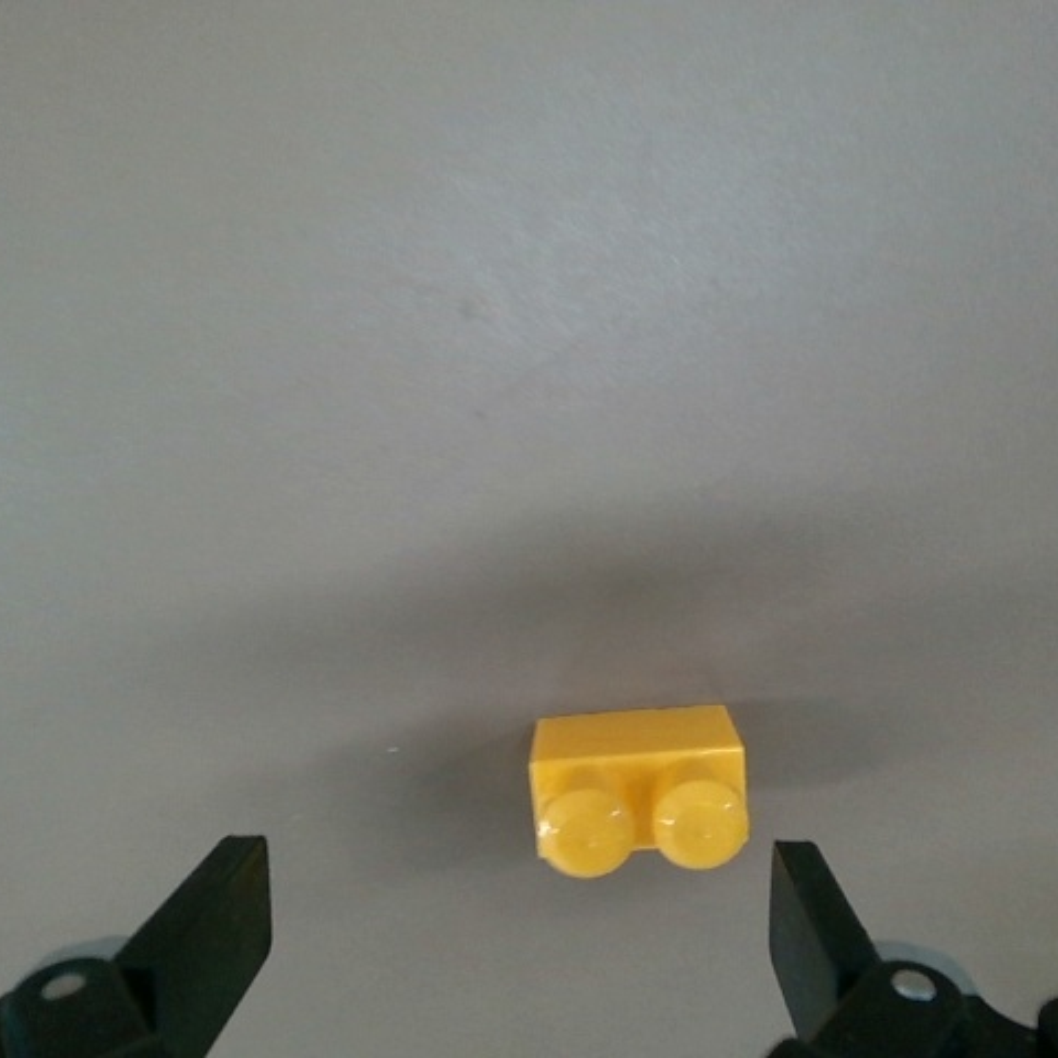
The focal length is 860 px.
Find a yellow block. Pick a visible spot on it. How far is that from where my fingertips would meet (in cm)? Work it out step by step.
Where the fingertips would meet: at (524, 861), depth ≈ 16.4 cm
Yellow block: at (627, 781), depth ≈ 25.0 cm
Forward = object depth - fingertip depth = 25.0 - 16.4 = 8.6 cm
Right of the fingertips ≈ 2.5 cm
Down from the fingertips ≈ 0.9 cm
Straight-line distance = √(forward² + right² + down²) = √(8.6² + 2.5² + 0.9²) = 9.0 cm
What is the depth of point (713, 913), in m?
0.295
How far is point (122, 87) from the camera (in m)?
0.254
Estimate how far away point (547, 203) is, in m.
0.260
